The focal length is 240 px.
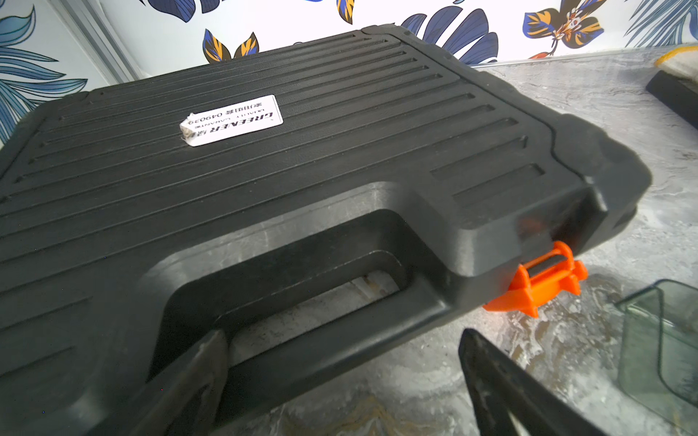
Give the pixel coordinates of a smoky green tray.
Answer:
(664, 347)

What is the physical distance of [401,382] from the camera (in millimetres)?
131

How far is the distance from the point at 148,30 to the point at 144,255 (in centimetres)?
43.1

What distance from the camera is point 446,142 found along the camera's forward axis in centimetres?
13.3

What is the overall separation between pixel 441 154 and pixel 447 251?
5.1 centimetres

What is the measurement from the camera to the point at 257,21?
365 millimetres

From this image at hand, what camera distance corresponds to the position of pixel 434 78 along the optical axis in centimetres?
18.4

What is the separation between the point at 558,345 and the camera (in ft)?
0.448

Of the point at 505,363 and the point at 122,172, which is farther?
the point at 122,172

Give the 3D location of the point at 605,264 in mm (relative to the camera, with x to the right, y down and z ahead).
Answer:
(175, 36, 163)

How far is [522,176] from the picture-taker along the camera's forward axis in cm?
11.3

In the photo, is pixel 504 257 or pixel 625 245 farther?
pixel 625 245

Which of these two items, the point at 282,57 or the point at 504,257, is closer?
the point at 504,257

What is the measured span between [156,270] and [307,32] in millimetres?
394

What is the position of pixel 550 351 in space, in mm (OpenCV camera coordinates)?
(115, 75, 135)

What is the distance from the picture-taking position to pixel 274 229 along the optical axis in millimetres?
108

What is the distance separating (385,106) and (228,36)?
0.349 meters

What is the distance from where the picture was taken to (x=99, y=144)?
0.517ft
